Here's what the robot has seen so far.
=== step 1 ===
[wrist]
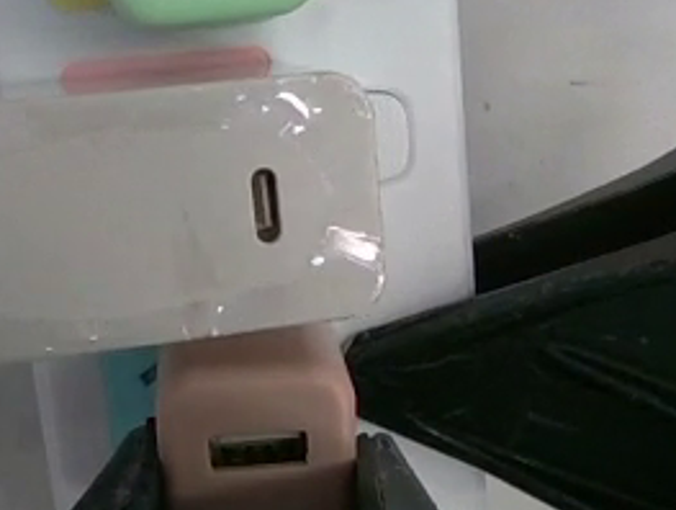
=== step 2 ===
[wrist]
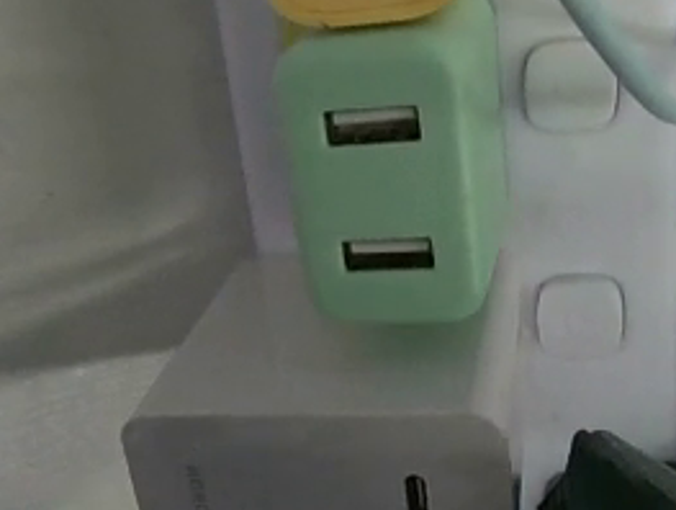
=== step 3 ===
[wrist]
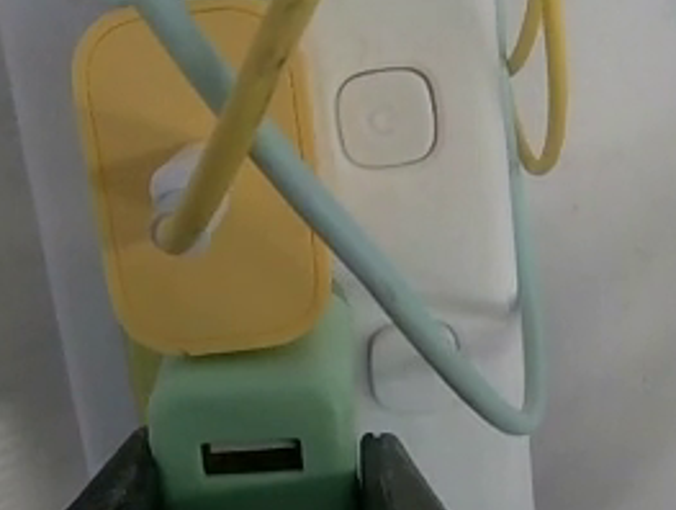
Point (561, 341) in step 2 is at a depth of 17.6 cm.
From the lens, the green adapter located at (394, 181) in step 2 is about 13.0 cm away.
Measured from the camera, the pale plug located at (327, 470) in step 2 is 13.4 cm away.
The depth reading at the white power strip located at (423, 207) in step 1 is 17.1 cm.
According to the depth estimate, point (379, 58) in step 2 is 12.3 cm from the camera.
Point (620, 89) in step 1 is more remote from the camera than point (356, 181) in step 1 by 21.4 cm.
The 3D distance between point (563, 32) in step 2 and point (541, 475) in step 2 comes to 8.3 cm.
